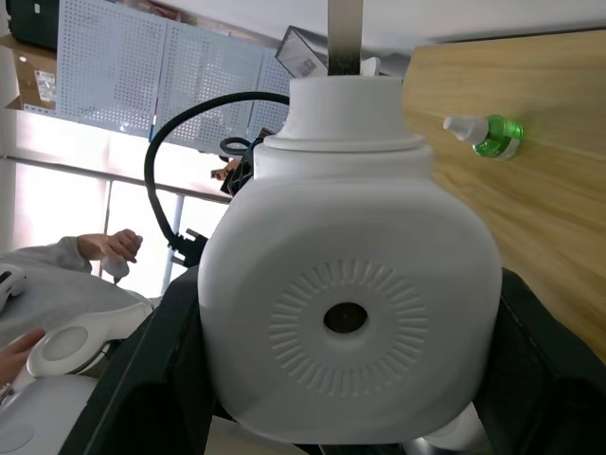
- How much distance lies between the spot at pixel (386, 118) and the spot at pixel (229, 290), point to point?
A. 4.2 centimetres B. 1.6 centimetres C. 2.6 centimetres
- A
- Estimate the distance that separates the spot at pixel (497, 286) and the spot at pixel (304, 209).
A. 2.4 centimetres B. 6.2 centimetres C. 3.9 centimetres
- C
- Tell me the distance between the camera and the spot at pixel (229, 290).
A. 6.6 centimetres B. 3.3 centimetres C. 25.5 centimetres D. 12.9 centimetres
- A
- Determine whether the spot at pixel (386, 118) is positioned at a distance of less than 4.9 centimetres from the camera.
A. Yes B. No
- B
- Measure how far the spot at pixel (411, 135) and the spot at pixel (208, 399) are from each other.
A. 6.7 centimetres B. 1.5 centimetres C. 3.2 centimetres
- A
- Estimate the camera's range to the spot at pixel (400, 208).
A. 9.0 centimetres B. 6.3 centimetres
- B
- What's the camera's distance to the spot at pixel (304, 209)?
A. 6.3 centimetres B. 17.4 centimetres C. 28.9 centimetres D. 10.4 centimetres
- A
